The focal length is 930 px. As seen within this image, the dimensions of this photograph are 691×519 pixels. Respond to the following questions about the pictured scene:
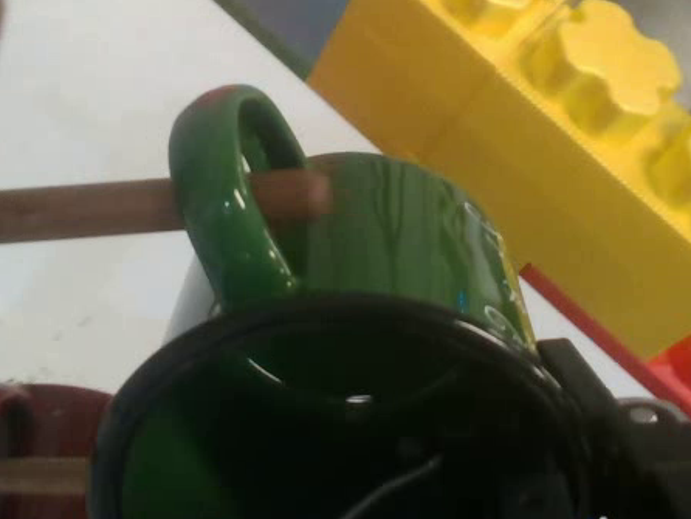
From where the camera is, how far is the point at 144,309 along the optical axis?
1.576 ft

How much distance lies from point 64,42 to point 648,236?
55.7 cm

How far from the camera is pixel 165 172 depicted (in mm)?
525

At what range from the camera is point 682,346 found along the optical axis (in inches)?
38.19

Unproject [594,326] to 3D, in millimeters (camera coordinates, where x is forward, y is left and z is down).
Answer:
(961, -256, 69)

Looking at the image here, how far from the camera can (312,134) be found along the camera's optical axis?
0.58 meters

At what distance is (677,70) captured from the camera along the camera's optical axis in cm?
88.4

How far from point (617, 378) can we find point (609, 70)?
36.4cm

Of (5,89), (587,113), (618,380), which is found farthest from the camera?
(587,113)

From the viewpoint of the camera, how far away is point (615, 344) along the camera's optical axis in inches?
37.91

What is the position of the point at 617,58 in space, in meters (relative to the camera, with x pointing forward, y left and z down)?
(0.854, -0.250, -0.185)

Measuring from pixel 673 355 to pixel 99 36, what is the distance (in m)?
0.68

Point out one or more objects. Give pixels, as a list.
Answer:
- green mug [385, 253]
- wooden peg [107, 208]

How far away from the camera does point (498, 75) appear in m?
0.86

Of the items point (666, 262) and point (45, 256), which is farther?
point (666, 262)

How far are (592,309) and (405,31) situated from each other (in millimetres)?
339

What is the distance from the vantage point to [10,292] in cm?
45.7

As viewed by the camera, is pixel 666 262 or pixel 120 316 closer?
pixel 120 316
